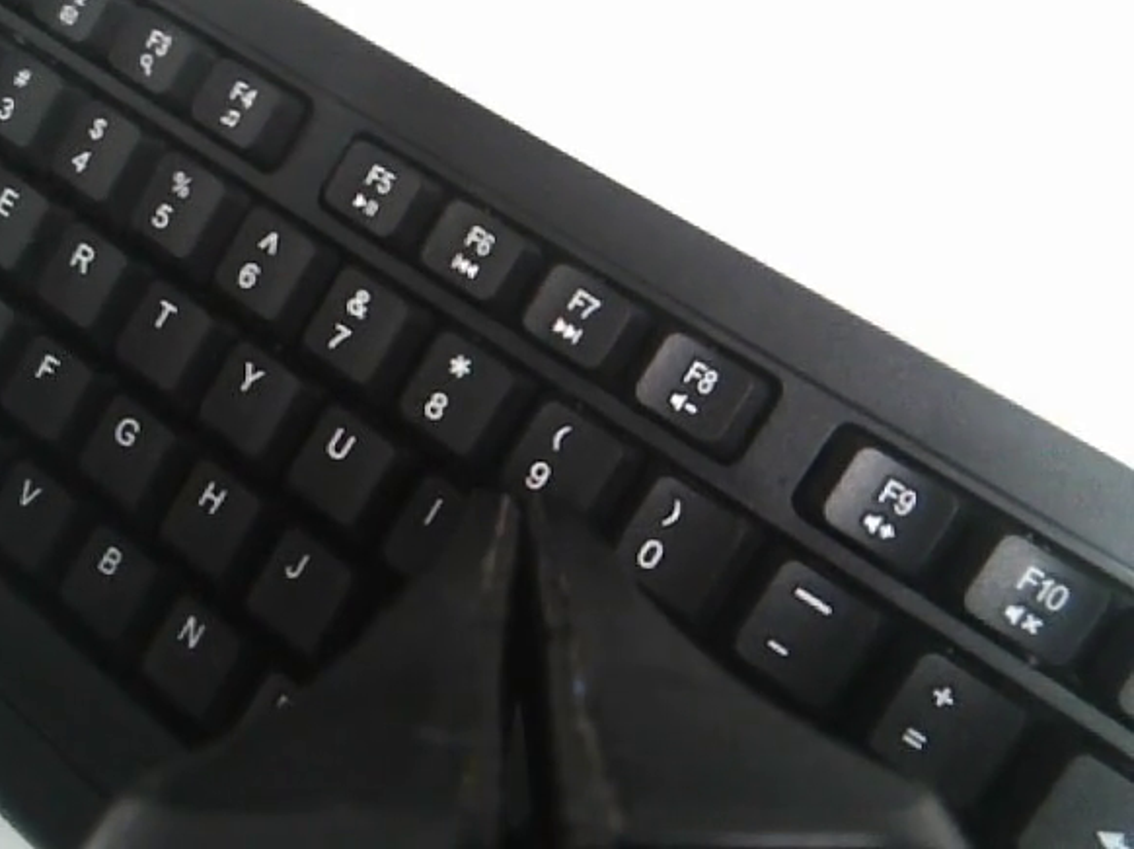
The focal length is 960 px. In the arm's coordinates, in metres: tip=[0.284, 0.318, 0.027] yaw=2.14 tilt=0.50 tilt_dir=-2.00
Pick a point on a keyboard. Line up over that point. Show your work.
Keyboard: at (123, 304)
Spot straight below the gripper: (550, 588)
Error right in the picture ≈ -0.074 m
Error up in the picture ≈ 0.042 m
Picture right, in the arm's axes = (cos(yaw), sin(yaw)) = (cos(2.14), sin(2.14)) = (-0.539, 0.842)
Picture up, in the arm's axes = (-sin(yaw), cos(yaw)) = (-0.842, -0.539)
Move = error right × picture right + error up × picture up = -0.074 × (-0.539, 0.842) + 0.042 × (-0.842, -0.539) = (0.005, -0.085) m
Goal = tip + move = (0.284, 0.318) + (0.005, -0.085) = (0.289, 0.233) m
Distance to move = √(0.005² + (-0.085)²) = 0.085 m
Lined up to begin with (within 0.02 m)? 0.085 ≥ 0.02, so no
